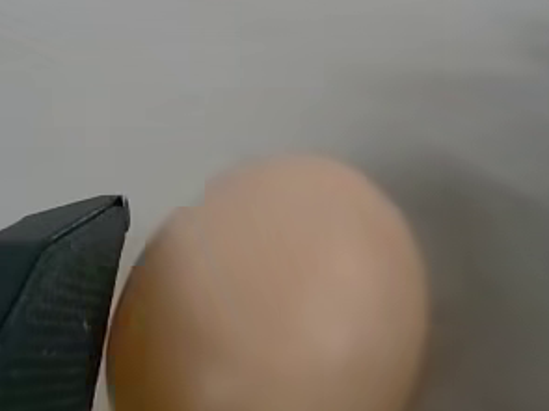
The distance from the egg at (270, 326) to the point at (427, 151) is seven centimetres.
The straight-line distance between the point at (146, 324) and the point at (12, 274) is two centimetres.
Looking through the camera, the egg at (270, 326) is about eight centimetres away.
